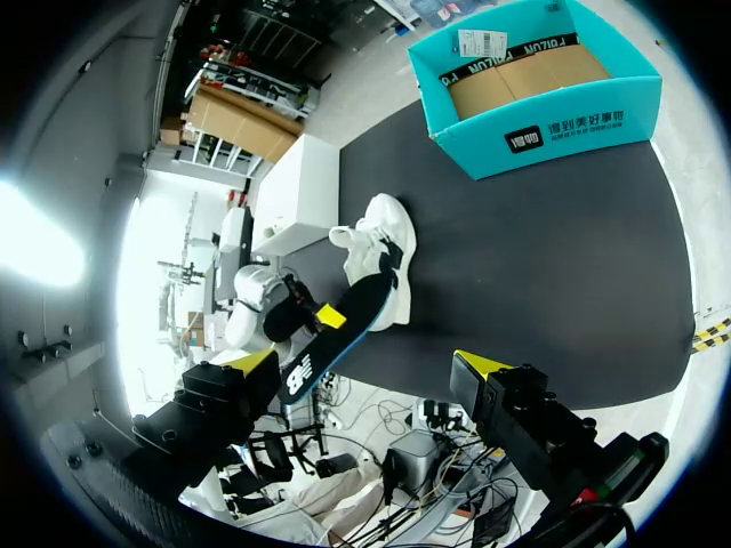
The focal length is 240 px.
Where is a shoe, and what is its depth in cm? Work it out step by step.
Location: (382, 240)
Opposite edges: (348, 278), (415, 249)
Apparent size = √((415 − 348)² + (278 − 249)²) = 73 px
True size ≈ 14.6 cm
Distance from the camera = focal length × true size ÷ apparent size = 240 × 14.6 ÷ 73 = 48.0 cm
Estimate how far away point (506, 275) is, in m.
0.35
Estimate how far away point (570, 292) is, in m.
0.27
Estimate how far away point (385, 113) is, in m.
1.79
